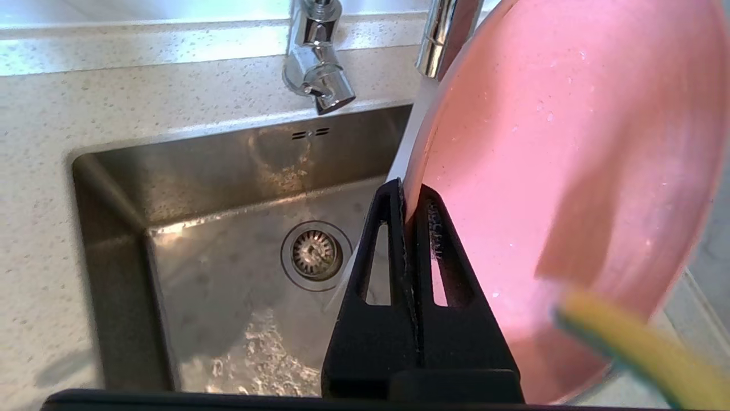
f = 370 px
What distance is point (322, 145) from the camera at, in m? approximately 0.532 m
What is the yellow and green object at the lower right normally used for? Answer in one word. Cleaning
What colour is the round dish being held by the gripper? Pink
Report the point-to-point distance between the spot located at (315, 57) and point (322, 145). (in m) approximately 0.153 m
Point (572, 181) or point (223, 206): which one is farther away from the camera? point (223, 206)
Do you think the spot located at (315, 57) or point (348, 109) is closer to the camera? the spot located at (315, 57)
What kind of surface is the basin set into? A pale speckled countertop
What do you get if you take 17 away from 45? 28
